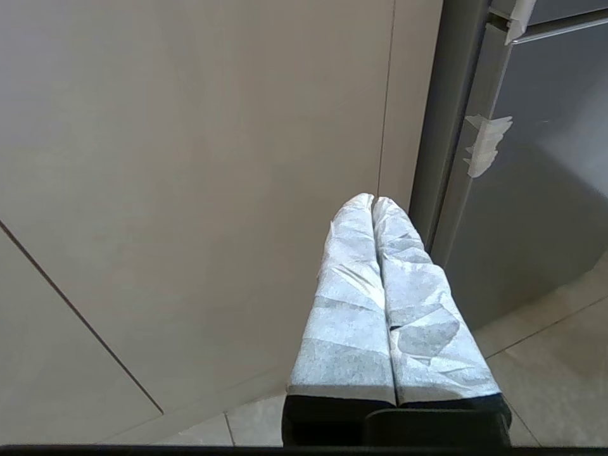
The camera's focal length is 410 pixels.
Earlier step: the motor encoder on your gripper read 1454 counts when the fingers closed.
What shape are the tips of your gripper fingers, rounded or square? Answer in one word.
Rounded
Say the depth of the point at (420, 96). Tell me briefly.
57.0 cm or so.
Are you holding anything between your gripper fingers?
No, there is nothing between my gripper fingers.
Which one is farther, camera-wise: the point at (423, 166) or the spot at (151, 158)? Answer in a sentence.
That's the point at (423, 166).
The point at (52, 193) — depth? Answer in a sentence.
I'd say 45.5 cm.
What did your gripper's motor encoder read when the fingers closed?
1454 counts
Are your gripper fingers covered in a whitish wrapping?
Yes, both of my fingers are wrapped in a whitish, wrinkled material.
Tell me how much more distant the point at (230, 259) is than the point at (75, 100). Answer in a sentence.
My estimate is 23.5 cm.
